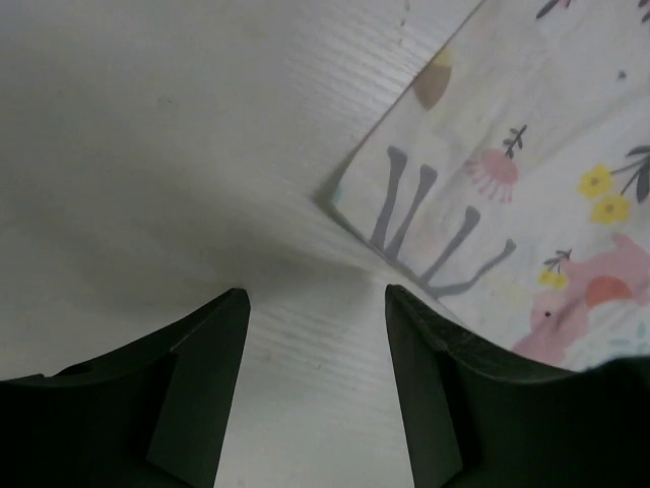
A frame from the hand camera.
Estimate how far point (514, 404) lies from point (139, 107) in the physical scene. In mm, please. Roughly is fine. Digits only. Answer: 127
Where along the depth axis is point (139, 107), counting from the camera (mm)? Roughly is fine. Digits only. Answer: 122
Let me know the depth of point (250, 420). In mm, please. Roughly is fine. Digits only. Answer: 167
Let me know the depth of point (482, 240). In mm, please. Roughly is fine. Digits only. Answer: 160
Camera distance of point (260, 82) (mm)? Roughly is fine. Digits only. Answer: 127
